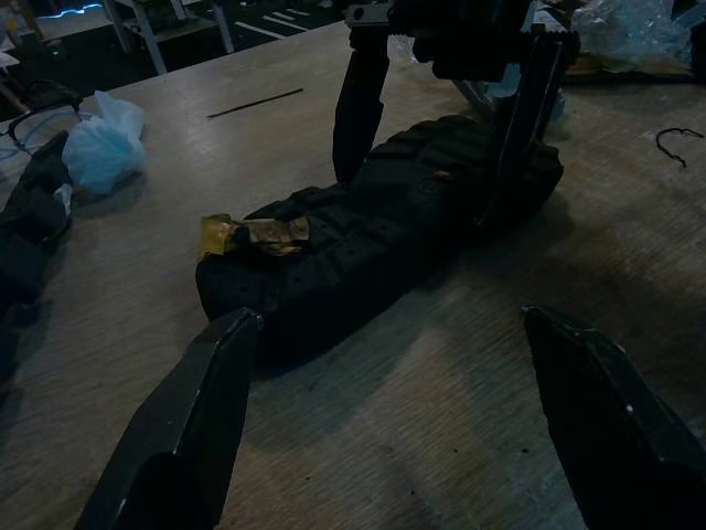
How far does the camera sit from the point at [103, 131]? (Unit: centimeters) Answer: 31.8 cm, roughly.
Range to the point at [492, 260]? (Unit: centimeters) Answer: It's 22.8 cm away.
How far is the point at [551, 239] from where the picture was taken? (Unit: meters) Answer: Its depth is about 0.235 m.
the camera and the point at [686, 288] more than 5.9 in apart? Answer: yes
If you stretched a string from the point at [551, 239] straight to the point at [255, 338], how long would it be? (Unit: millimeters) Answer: That's roughly 183 mm.
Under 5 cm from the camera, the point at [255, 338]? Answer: no
